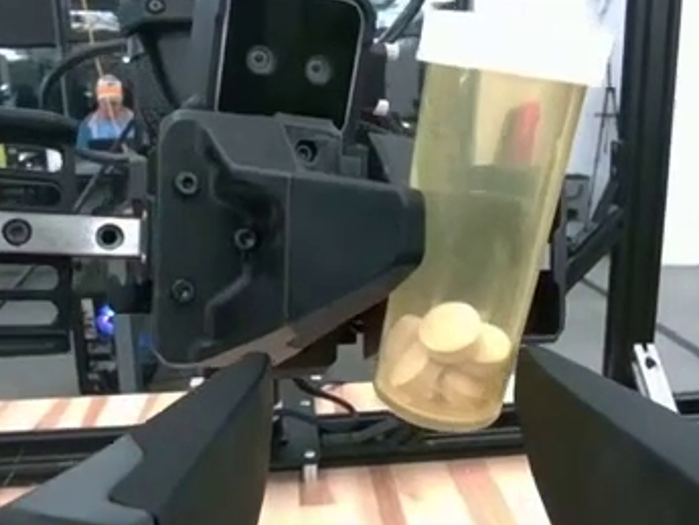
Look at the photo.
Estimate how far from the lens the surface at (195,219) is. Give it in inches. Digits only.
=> 6.0
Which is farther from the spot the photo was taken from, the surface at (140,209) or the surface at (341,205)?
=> surface at (140,209)
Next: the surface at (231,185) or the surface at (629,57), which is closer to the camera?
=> surface at (231,185)
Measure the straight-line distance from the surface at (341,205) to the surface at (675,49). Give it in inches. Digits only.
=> 22.8
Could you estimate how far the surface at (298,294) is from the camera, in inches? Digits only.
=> 5.0
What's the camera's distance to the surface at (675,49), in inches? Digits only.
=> 23.1
